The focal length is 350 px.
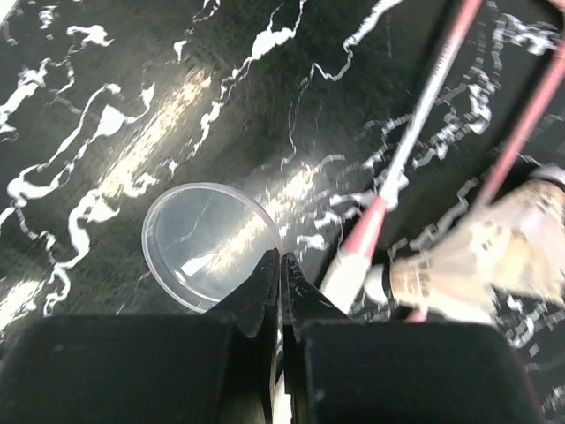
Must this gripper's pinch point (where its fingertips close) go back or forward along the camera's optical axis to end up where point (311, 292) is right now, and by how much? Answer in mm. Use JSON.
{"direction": "back", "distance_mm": 52}

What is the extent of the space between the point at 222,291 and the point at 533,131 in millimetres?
238

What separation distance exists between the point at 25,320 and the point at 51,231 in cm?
8.1

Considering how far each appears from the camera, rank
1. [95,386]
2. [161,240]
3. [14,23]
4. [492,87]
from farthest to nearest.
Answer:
[492,87]
[14,23]
[161,240]
[95,386]

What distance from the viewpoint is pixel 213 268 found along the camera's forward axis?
160 mm

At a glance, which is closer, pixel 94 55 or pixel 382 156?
pixel 94 55

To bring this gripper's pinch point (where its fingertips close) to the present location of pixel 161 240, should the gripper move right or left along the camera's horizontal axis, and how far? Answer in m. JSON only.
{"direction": "left", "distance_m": 0.053}

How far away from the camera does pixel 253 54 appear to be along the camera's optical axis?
20.7 cm

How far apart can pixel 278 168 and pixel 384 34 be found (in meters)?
0.105

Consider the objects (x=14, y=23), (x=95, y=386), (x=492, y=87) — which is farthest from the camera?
(x=492, y=87)

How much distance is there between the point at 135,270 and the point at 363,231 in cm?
16.6

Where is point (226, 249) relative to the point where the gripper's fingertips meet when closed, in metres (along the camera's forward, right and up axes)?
(0.012, -0.025, 0.003)

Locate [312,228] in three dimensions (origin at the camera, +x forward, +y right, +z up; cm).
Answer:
(25.0, 2.1, -1.0)

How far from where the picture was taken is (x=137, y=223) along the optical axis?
0.783ft

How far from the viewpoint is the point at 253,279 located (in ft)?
0.355

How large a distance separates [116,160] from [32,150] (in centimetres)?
5.2

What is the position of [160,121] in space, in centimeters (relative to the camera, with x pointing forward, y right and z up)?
(21.6, -7.8, 5.9)

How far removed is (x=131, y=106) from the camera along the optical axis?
0.212 m

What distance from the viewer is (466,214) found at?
0.840ft

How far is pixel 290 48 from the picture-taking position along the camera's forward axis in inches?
8.16

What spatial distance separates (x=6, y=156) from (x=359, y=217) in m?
0.237

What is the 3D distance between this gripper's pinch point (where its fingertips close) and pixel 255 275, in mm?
37

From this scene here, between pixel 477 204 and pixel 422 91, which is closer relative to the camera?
pixel 422 91

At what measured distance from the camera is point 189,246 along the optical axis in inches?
6.33

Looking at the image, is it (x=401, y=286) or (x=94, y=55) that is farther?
(x=401, y=286)

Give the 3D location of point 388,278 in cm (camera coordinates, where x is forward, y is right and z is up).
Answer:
(24.3, 7.4, -4.5)

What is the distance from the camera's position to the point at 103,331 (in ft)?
0.108
